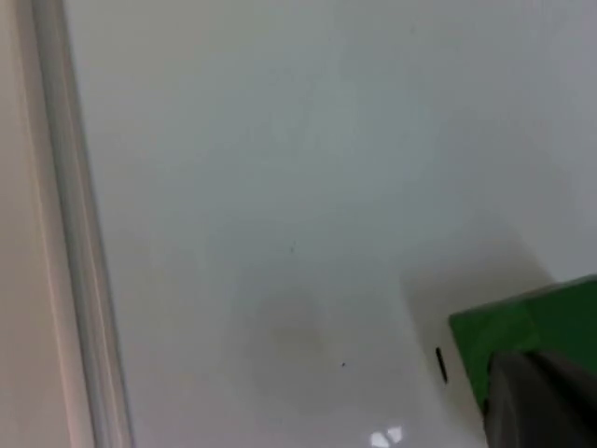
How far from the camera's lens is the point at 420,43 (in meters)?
0.24

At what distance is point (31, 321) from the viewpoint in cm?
17.9

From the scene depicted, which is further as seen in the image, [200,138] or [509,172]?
[509,172]

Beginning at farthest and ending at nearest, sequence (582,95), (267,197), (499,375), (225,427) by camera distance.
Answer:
1. (582,95)
2. (267,197)
3. (225,427)
4. (499,375)

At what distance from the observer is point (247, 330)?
0.625 feet

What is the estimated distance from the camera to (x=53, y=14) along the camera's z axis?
212 mm

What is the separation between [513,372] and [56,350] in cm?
13.6

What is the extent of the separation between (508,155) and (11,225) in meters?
0.19

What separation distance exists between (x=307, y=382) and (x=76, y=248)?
0.286ft

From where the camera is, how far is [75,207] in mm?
192

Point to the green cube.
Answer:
(522, 327)

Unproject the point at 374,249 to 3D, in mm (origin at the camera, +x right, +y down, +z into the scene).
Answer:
(26, 6, 209)

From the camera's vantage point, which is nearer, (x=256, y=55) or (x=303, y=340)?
(x=303, y=340)

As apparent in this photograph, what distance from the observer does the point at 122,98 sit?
20.7 cm

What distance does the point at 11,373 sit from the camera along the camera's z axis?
0.17 metres

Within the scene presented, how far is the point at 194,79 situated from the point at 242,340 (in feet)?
0.32

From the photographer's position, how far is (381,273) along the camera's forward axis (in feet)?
0.68

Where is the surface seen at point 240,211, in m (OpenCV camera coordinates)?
(-0.022, -0.008, 0.203)
